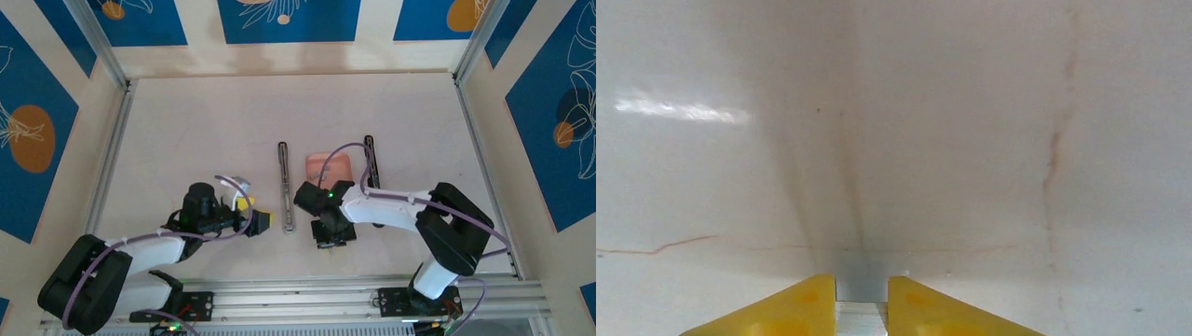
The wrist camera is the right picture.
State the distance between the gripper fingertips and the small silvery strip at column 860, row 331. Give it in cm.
Right now, the small silvery strip at column 860, row 331 is 1.5 cm from the gripper tips.
